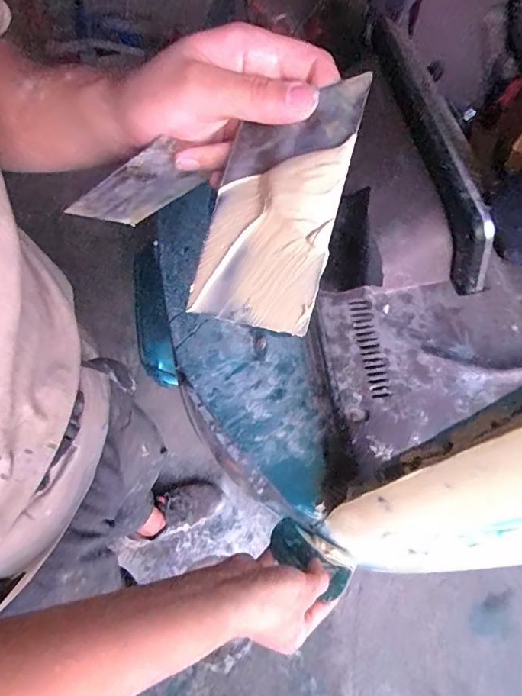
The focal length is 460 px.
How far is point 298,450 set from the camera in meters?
0.486

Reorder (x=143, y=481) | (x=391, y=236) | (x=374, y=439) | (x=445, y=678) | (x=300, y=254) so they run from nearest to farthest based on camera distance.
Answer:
1. (x=300, y=254)
2. (x=374, y=439)
3. (x=391, y=236)
4. (x=143, y=481)
5. (x=445, y=678)

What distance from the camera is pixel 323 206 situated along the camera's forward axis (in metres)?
0.231

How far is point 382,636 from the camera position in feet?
4.135

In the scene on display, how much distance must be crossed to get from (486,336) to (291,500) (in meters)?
0.295

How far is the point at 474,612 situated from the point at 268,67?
58.59 inches

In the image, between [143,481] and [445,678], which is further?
[445,678]

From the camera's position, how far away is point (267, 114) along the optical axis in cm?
24.6

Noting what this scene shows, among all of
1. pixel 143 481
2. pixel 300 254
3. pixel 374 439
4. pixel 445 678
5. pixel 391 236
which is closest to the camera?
pixel 300 254

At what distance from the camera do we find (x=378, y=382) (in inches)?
19.38

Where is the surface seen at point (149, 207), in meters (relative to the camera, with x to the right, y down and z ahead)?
(-0.090, -0.114, 0.373)

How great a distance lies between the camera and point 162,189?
0.341 meters

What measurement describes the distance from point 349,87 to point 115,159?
16.2cm

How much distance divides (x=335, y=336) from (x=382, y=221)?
157mm

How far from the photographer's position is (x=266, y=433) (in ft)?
1.706

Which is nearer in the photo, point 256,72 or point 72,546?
point 256,72

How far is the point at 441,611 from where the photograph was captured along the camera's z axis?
1286 mm

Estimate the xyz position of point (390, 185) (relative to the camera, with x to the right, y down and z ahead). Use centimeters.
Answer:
(16.0, -20.0, 55.3)

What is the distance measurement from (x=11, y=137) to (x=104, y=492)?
0.403 metres

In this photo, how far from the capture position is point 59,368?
37.1cm

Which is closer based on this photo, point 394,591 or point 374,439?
point 374,439

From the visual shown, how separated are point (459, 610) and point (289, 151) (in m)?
1.439

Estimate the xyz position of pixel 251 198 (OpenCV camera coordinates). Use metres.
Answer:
(-0.005, -0.083, 0.253)
